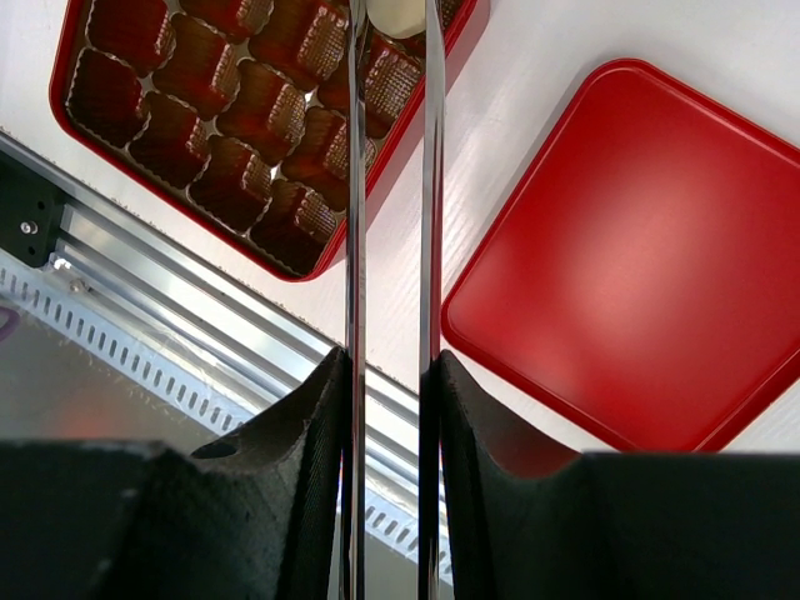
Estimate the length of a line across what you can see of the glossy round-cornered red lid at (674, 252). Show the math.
Actual size ≈ 18.8 cm
Opposite edges: (571, 419), (754, 126)
Apparent size = √((754 − 571)² + (419 − 126)²) = 345 px
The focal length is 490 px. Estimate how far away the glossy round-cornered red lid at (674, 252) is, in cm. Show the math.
Distance = focal length × actual size / apparent size = 490 × 18.8 / 345 = 26.7 cm
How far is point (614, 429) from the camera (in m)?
0.31
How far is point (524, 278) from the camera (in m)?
0.29
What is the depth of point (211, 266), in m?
0.35
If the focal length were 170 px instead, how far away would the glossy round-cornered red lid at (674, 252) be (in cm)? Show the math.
Distance = focal length × actual size / apparent size = 170 × 18.8 / 345 = 9.3 cm
